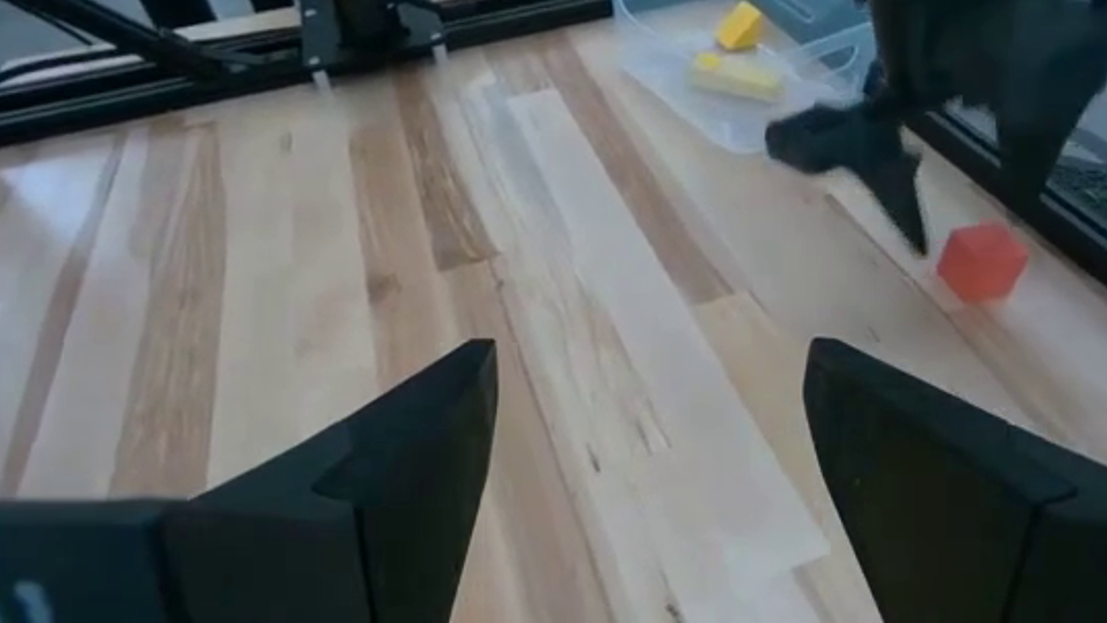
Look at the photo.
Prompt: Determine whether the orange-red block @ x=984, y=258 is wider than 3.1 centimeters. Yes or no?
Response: Yes.

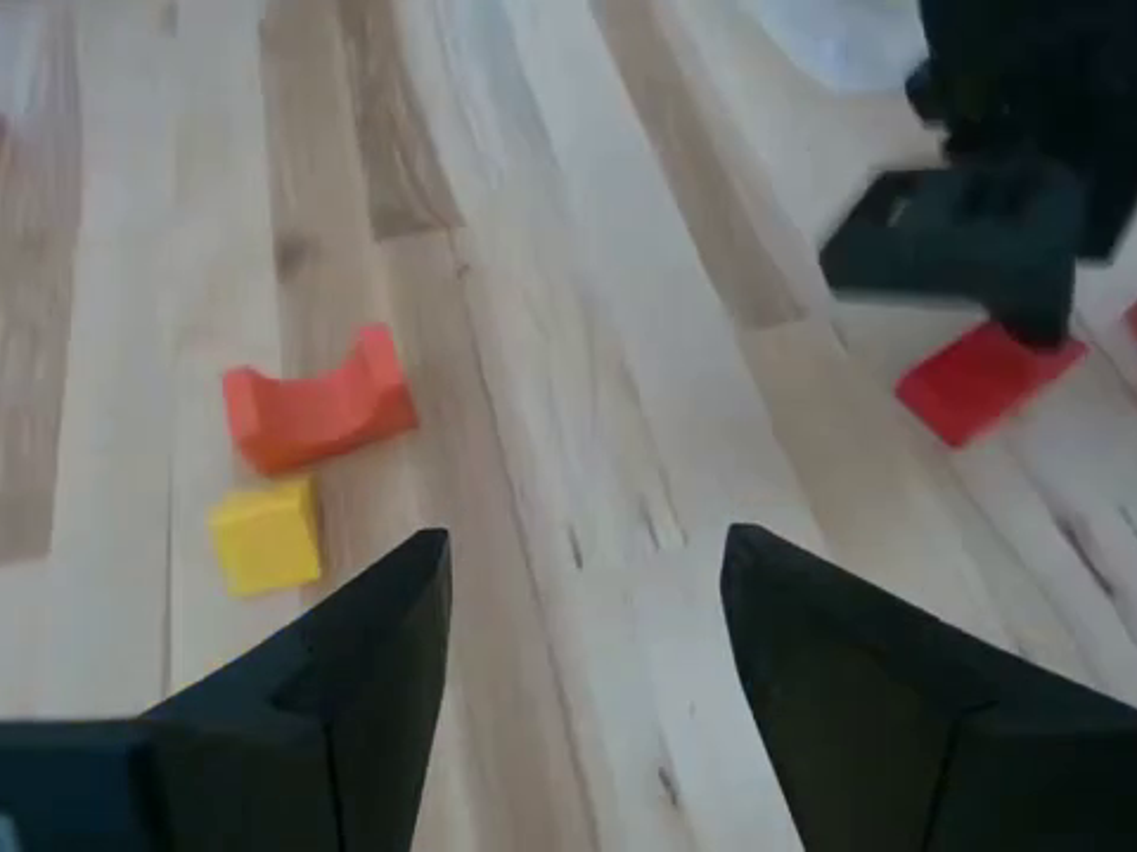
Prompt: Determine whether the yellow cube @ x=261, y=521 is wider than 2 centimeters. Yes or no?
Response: Yes.

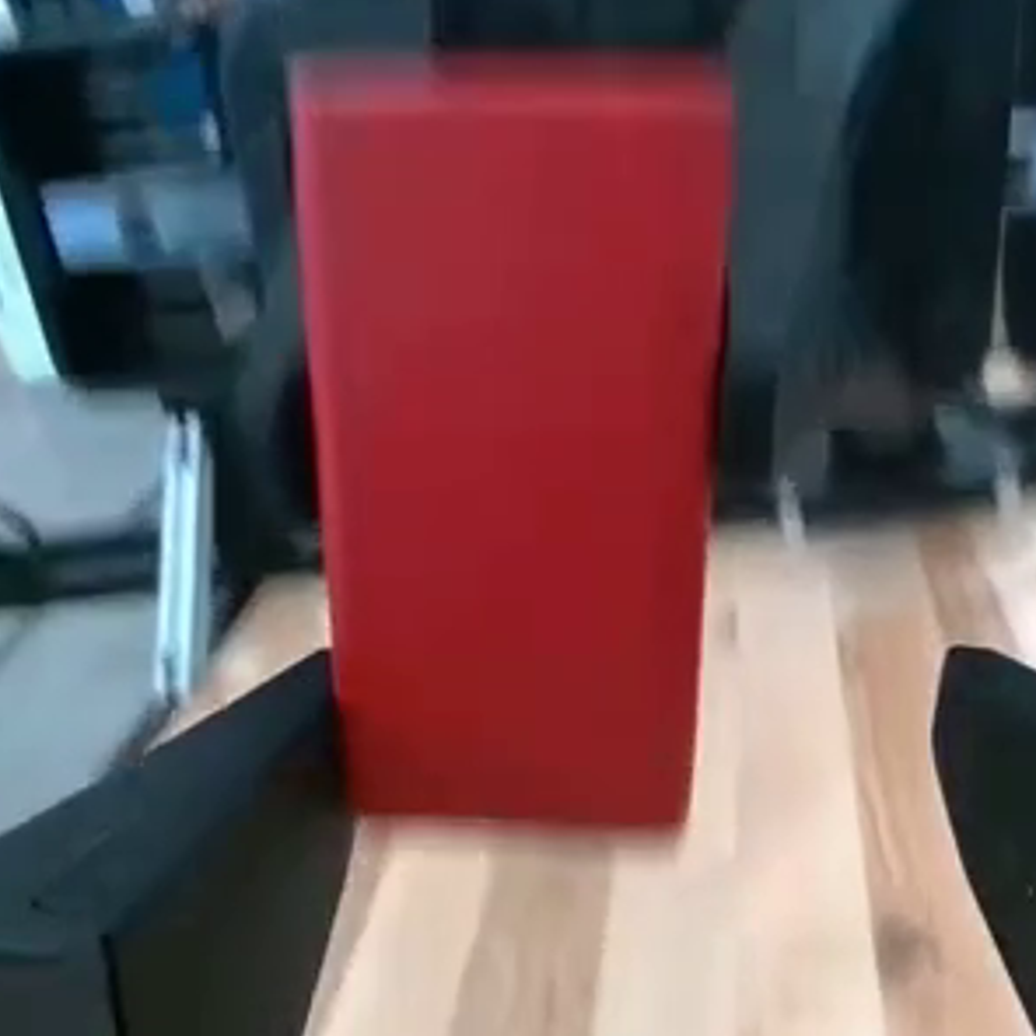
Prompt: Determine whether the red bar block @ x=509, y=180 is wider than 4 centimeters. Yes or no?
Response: No.

